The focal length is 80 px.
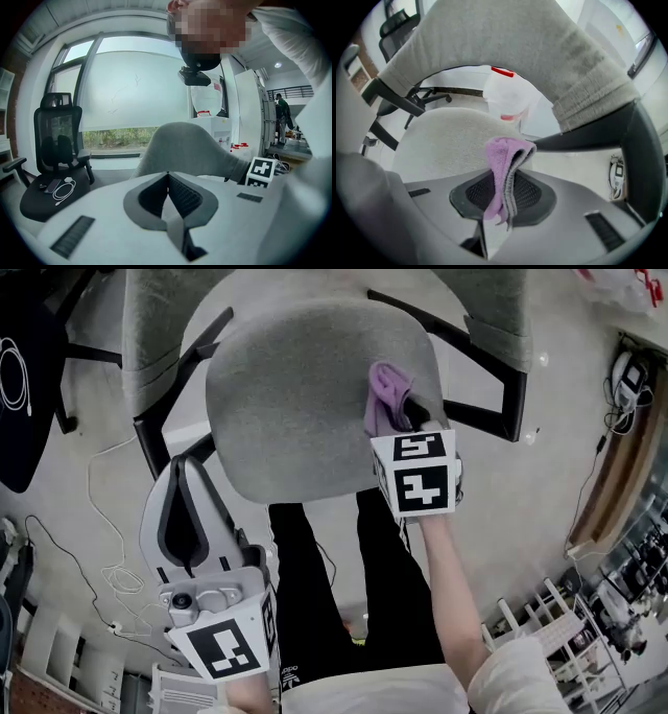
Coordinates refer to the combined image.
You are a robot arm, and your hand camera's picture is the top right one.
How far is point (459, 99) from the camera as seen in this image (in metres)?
0.832

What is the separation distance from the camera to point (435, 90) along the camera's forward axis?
2.749ft

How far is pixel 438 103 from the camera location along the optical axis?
782mm

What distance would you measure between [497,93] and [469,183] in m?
0.397

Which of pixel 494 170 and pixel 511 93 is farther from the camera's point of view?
pixel 511 93

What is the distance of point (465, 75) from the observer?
0.654 meters

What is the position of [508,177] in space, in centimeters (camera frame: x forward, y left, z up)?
(8.6, -0.5, -5.7)

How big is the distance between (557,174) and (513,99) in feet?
2.403

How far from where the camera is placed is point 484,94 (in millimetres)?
404

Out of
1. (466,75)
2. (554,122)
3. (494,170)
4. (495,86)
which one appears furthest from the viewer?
(466,75)

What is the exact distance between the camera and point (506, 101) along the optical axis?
1.342 ft

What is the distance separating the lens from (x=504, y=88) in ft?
1.149

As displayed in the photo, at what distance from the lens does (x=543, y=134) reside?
642 millimetres

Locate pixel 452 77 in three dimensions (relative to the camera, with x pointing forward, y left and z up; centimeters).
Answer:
(66.9, 56.7, 59.1)

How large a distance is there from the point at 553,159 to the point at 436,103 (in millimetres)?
1442

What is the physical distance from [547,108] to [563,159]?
55.1 cm

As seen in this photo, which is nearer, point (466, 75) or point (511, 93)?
point (511, 93)
